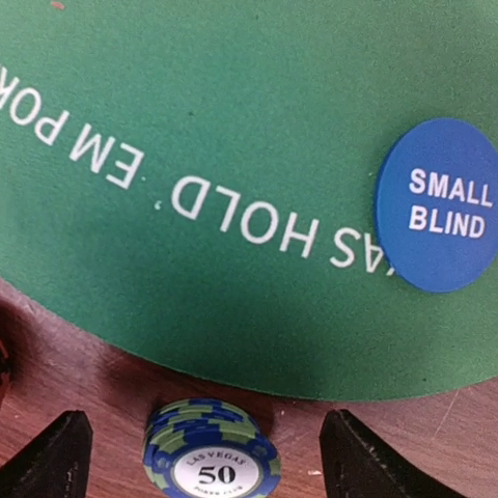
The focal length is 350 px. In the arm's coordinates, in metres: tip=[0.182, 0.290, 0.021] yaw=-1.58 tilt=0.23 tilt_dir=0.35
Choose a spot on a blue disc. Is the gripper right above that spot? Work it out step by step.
Blue disc: at (442, 199)
Where the gripper would land: (205, 435)
Error right in the picture ≈ 0.063 m
Error up in the picture ≈ 0.068 m
Picture right, in the arm's axes = (cos(yaw), sin(yaw)) = (cos(-1.58), sin(-1.58)) = (-0.009, -1.000)
Picture up, in the arm's axes = (-sin(yaw), cos(yaw)) = (1.000, -0.009)
Move = error right × picture right + error up × picture up = 0.063 × (-0.009, -1.000) + 0.068 × (1.000, -0.009) = (0.067, -0.064) m
Target = tip + move = (0.182, 0.290) + (0.067, -0.064) = (0.249, 0.226) m
Length of the move = √(0.067² + (-0.064)²) = 0.093 m
Lined up (within 0.02 m)? 0.093 ≥ 0.02, so no
